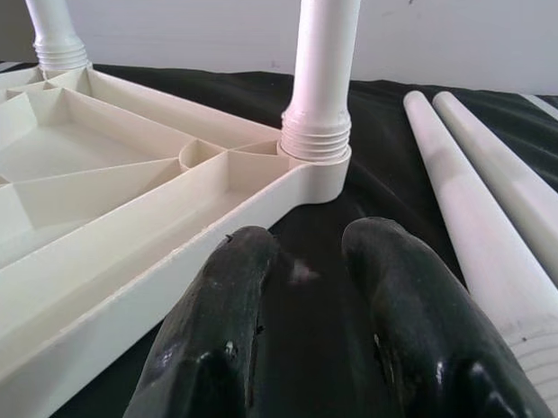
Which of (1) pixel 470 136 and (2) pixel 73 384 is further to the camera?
(1) pixel 470 136

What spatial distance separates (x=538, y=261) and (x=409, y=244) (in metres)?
0.144

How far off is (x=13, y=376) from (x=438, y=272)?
0.412 ft

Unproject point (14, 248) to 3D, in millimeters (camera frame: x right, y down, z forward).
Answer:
(-142, 21, 196)

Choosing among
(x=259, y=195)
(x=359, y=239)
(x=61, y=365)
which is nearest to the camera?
(x=359, y=239)

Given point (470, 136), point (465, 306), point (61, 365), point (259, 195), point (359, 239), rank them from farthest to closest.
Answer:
point (470, 136) > point (259, 195) > point (61, 365) > point (359, 239) > point (465, 306)

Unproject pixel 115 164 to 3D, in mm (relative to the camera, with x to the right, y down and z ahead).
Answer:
(-127, -34, 282)

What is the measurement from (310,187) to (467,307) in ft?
0.594

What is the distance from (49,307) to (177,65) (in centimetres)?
42.2

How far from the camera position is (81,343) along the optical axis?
5.05 inches

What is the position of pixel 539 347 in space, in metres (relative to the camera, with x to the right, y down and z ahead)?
(0.088, 0.047, 0.124)

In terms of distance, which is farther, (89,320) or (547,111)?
(547,111)

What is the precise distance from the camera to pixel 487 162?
25.0 centimetres

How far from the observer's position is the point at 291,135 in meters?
0.229

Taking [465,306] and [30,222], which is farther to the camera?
[30,222]

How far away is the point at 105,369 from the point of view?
145 millimetres

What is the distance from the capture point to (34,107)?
328 millimetres

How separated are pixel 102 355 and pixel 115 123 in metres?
0.225

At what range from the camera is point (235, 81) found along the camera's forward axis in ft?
1.518

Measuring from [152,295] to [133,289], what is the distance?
1.0cm

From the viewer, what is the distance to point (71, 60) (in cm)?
35.9

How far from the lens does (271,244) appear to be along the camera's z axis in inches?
3.51

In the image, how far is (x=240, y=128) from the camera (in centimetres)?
28.0
